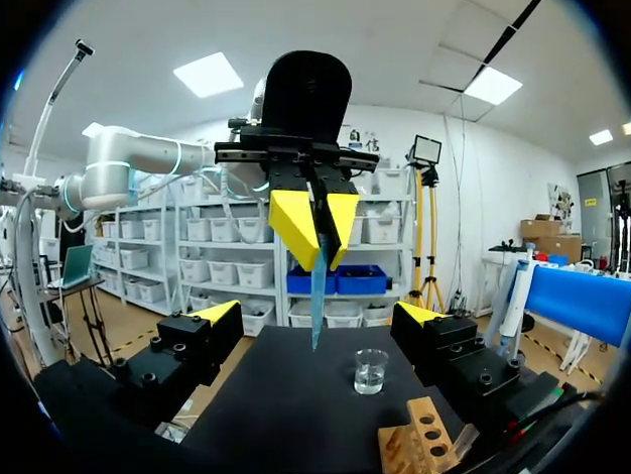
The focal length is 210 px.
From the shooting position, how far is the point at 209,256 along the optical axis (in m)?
2.431

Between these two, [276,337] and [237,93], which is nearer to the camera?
[276,337]

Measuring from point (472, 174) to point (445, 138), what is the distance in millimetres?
596

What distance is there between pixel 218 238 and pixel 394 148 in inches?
85.74

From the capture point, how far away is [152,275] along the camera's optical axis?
2010 millimetres

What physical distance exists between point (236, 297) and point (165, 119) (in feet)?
8.723

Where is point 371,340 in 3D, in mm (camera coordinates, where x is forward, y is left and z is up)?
(562, -164, -307)

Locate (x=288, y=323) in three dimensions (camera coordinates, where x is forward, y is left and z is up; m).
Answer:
(1.833, 0.246, -0.791)

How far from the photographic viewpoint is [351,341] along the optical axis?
56.8 centimetres

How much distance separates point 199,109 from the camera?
210.4cm

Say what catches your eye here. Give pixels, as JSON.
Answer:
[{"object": "slim bluish test tube", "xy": [317, 280]}]

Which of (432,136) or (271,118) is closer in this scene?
(271,118)

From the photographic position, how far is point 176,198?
1978mm

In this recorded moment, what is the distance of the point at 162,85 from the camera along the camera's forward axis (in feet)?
4.653

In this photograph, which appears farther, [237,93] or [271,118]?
[237,93]

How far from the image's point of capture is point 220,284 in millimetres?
1898

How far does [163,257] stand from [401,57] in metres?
3.139

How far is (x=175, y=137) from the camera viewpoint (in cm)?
250.9
